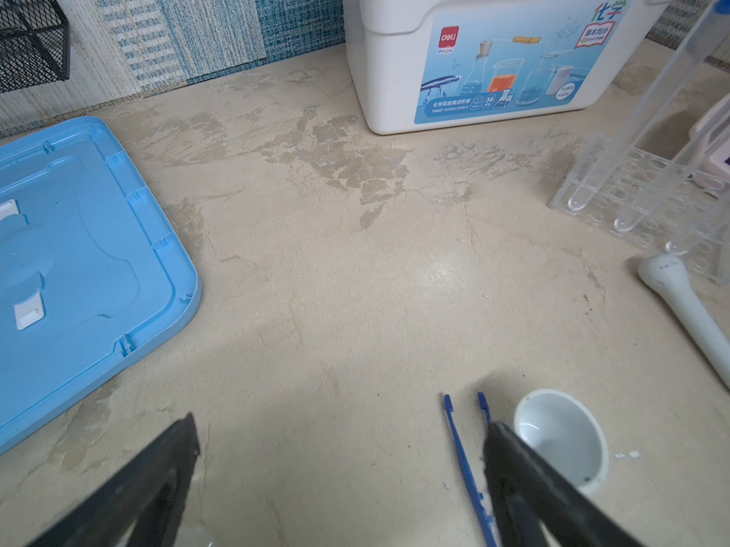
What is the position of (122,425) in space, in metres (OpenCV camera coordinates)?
(-0.162, 0.095, 0.194)

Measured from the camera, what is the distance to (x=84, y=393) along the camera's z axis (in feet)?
0.62

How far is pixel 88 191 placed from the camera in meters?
0.29

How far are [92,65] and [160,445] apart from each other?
535 mm

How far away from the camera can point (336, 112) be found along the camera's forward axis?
0.38m

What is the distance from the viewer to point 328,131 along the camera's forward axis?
0.36 m

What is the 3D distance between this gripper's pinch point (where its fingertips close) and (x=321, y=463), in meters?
0.11

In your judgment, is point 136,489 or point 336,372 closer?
point 136,489

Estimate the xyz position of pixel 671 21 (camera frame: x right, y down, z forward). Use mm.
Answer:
(477, -370, 514)

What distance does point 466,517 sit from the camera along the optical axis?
18.1cm

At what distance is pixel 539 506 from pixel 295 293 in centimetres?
20.3

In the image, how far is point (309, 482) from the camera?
0.604 feet

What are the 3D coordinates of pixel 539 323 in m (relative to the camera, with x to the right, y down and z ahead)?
(0.129, 0.034, 0.243)

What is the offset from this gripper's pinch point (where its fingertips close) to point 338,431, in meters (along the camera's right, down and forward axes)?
(-0.009, 0.047, 0.104)

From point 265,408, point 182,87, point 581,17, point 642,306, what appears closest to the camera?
point 265,408

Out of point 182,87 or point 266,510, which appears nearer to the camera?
point 266,510

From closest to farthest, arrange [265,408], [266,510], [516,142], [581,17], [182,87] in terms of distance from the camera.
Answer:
[266,510] → [265,408] → [581,17] → [516,142] → [182,87]

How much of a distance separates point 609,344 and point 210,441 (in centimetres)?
28.2

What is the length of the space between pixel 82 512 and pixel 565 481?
102mm

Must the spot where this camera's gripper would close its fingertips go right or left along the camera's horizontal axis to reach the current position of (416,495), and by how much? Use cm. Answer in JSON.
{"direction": "right", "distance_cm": 3.8}

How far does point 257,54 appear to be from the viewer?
469mm

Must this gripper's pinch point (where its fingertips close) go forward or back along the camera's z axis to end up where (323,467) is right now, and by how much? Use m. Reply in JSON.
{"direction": "forward", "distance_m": 0.093}

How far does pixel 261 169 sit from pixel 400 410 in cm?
26.3

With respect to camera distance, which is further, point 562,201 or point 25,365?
point 562,201

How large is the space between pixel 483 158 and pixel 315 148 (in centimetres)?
18.5

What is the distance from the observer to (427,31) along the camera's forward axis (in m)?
0.27

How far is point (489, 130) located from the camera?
36.5cm
